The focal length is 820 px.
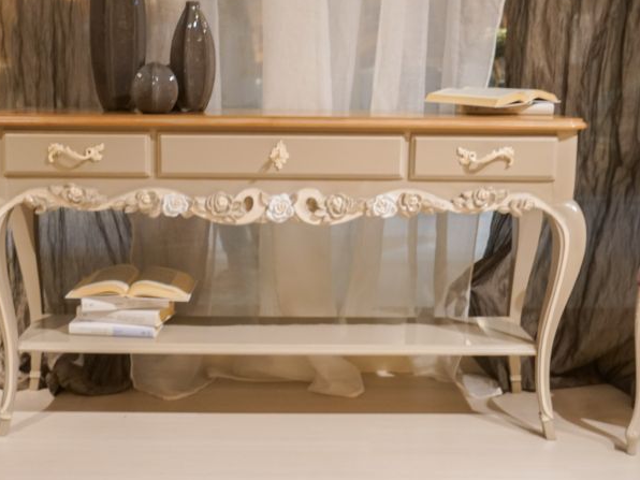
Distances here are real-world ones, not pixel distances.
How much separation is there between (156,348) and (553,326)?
1070mm

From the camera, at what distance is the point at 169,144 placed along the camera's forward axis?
206cm

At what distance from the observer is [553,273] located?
224 cm

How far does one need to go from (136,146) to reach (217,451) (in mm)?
822

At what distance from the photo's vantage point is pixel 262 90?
96.9 inches

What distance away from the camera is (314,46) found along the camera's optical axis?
241 centimetres

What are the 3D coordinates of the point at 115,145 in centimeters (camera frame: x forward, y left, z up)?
(205, 52, 24)

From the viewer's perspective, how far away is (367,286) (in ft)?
8.52

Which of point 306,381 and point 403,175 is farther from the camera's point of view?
point 306,381

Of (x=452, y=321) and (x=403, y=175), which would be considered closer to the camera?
(x=403, y=175)

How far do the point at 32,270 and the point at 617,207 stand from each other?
1.79m

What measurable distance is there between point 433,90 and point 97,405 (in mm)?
1407

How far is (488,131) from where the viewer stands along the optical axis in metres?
2.11

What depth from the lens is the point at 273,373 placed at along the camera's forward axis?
2.63 meters

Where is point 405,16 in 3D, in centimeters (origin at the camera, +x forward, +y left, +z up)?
(244, -25, 67)

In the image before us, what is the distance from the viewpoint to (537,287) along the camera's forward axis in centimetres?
262

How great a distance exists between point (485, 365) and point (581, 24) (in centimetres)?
111

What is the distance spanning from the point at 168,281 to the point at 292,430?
21.4 inches

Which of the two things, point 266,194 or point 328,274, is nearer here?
point 266,194

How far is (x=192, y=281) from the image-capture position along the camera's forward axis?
7.94 feet

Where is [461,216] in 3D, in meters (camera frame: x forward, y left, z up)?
(2.59, -0.44, 0.08)
